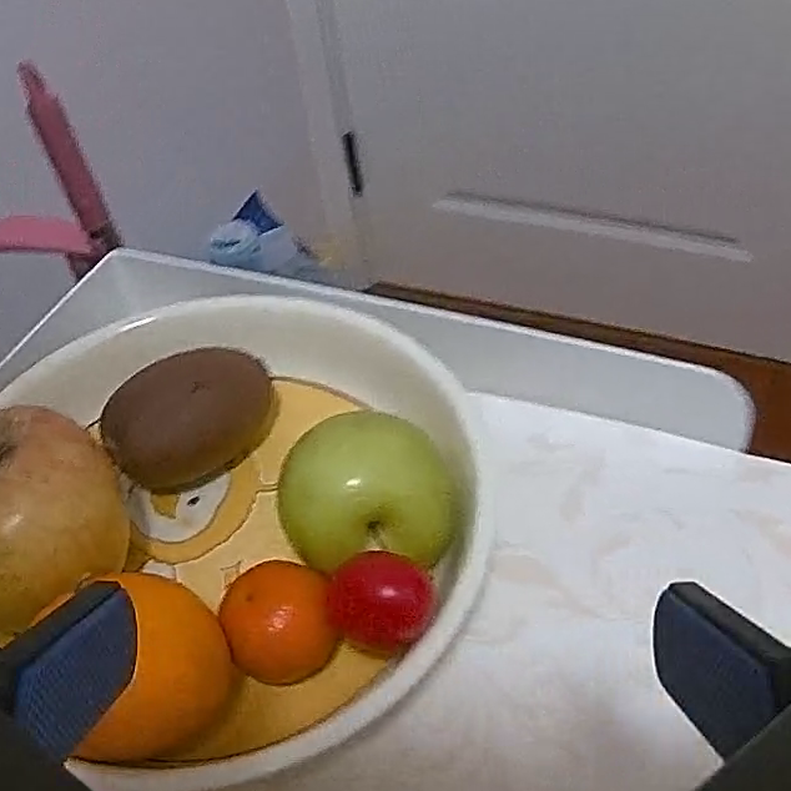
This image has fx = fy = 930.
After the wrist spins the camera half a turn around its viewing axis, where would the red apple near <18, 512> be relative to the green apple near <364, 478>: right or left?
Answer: right
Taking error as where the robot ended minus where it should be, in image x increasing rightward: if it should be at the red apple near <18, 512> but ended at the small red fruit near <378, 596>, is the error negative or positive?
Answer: positive
